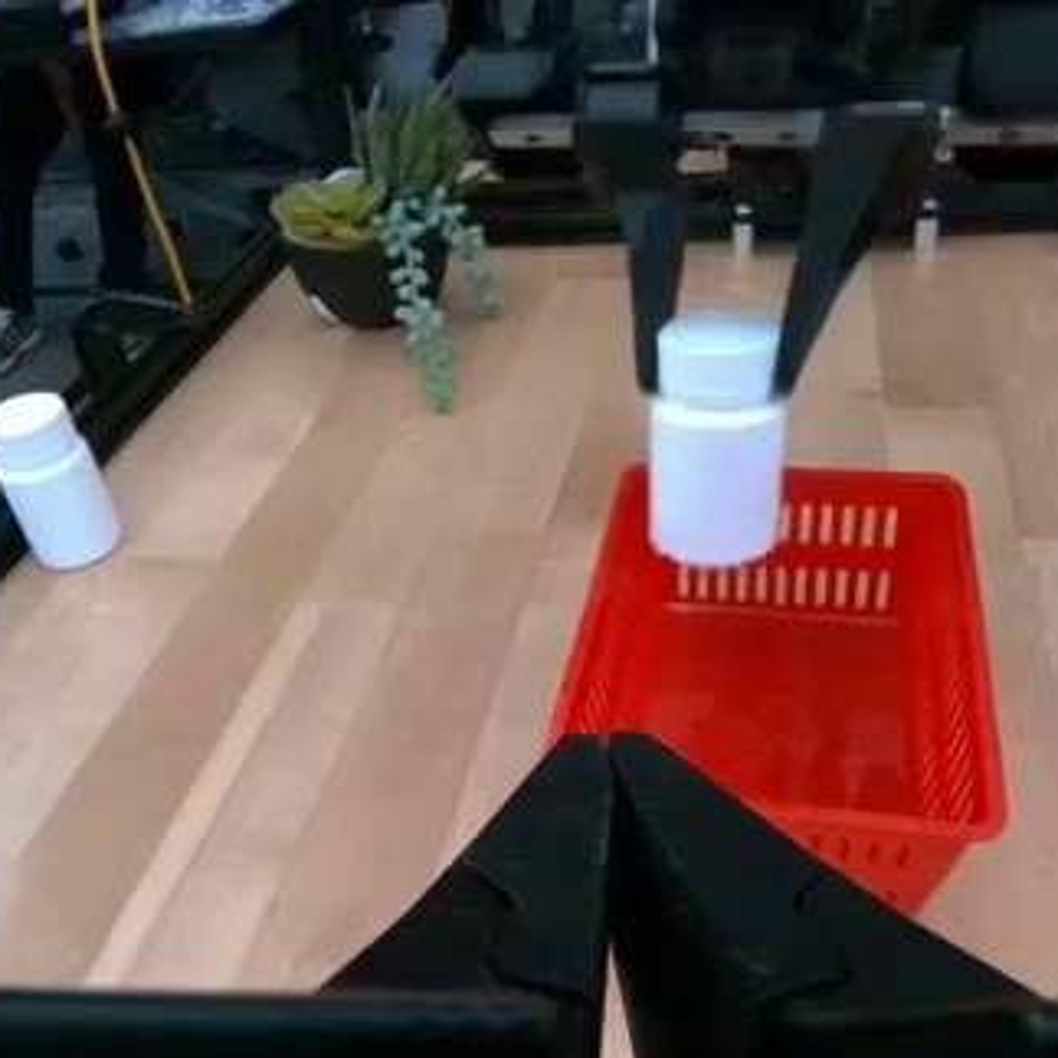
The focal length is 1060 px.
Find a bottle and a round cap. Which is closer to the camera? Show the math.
Bottle: at (37, 447), depth ~ 44.5 cm
Round cap: at (715, 342), depth ~ 31.5 cm
Compare the depths: 31.5 < 44.5
Closer: round cap
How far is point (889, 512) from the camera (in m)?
0.373
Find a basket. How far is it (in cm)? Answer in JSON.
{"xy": [794, 666], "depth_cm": 38.0}
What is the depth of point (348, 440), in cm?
53.6
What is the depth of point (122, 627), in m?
0.442
